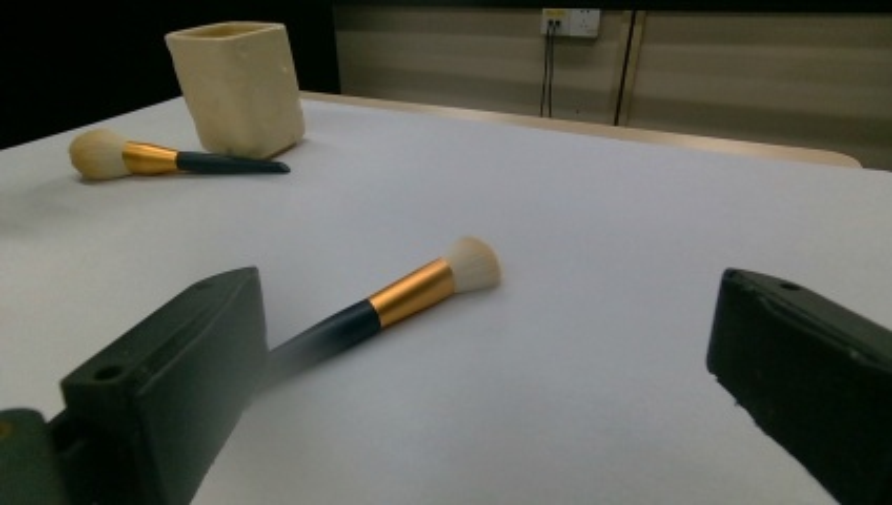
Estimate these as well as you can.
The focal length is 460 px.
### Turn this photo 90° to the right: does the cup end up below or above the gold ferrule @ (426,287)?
above

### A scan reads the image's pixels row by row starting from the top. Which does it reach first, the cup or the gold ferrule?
the cup

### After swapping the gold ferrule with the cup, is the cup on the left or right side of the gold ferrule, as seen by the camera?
right

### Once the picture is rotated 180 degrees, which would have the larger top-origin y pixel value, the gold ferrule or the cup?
the cup

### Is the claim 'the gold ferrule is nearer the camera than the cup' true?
yes

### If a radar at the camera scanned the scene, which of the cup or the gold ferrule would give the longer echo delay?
the cup

